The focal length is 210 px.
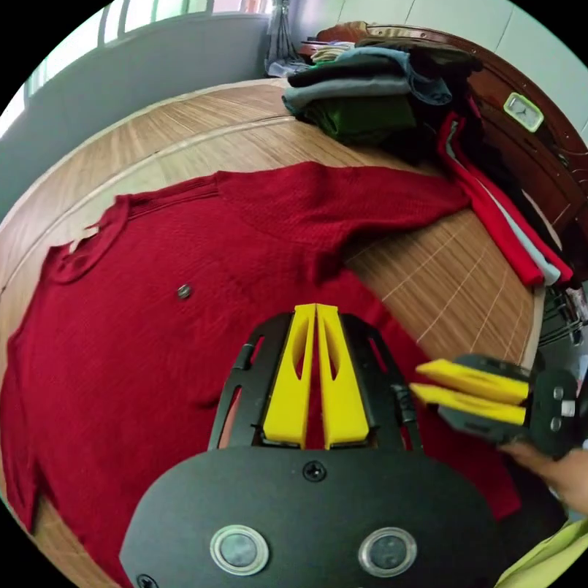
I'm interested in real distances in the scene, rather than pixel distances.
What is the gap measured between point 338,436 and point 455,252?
0.366 metres

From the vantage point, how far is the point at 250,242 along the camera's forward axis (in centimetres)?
24.3

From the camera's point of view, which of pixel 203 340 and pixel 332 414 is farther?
pixel 203 340

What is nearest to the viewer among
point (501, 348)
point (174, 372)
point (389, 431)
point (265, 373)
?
point (389, 431)

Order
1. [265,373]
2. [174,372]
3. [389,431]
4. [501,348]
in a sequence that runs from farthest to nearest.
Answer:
[501,348]
[174,372]
[265,373]
[389,431]

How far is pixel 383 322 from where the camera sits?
206 millimetres

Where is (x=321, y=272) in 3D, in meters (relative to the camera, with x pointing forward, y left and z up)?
(0.225, -0.030, 0.024)

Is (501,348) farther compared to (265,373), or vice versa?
(501,348)

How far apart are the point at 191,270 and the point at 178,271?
0.054 feet

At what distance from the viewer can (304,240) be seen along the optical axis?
0.800ft

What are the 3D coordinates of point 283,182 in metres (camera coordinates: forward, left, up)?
(0.301, 0.020, 0.174)

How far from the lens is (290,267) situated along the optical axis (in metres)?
0.229

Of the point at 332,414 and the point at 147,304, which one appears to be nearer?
the point at 332,414

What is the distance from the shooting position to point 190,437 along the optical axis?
0.145 meters

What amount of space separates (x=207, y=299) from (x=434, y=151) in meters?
0.699

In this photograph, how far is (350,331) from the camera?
3.93 inches

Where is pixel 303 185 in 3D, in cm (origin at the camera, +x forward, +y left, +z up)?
(29.7, -1.1, 16.6)

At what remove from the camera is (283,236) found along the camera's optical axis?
9.78 inches

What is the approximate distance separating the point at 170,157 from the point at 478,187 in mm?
721

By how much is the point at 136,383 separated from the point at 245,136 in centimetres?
50.6

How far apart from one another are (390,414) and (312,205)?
0.274m

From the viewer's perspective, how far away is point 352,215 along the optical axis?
0.277 metres

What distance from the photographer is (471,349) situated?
205 mm
